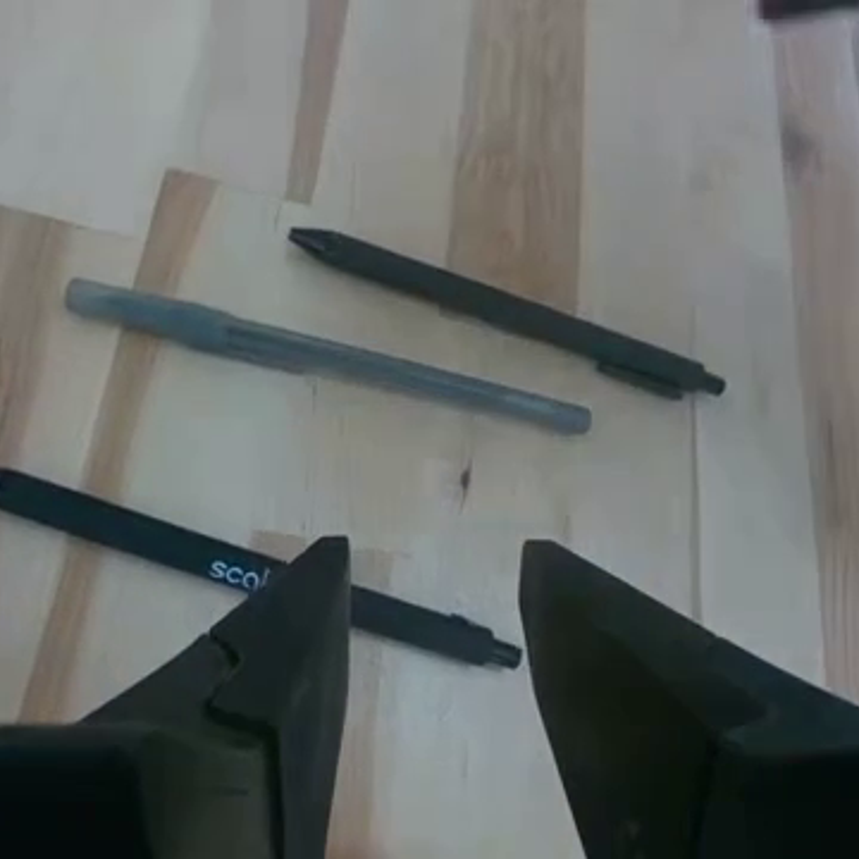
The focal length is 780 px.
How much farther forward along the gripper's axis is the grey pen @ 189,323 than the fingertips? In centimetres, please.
Close to 10.8 centimetres.

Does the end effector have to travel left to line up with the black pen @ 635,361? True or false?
false

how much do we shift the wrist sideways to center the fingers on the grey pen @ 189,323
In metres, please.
Estimate: 0.058 metres left.

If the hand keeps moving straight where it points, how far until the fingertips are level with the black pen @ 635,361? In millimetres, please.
It's 137 millimetres.

